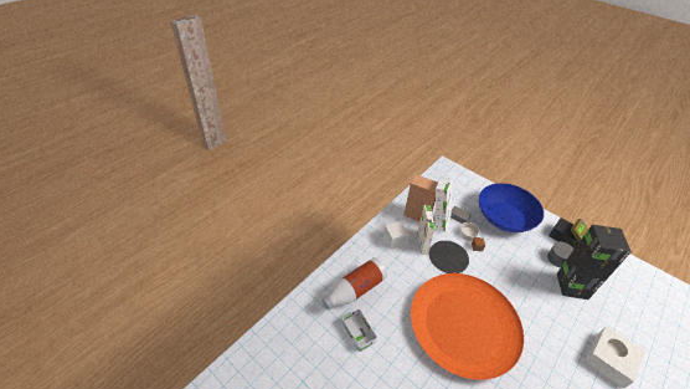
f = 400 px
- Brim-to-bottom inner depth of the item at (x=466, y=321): 0.020 m
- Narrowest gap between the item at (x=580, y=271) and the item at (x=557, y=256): 0.020 m
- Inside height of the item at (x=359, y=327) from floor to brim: 0.021 m
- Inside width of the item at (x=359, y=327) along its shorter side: 0.043 m
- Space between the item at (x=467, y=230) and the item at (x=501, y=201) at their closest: 0.034 m
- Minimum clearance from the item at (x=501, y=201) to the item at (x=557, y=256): 0.059 m
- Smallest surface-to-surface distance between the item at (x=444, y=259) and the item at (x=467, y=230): 0.028 m
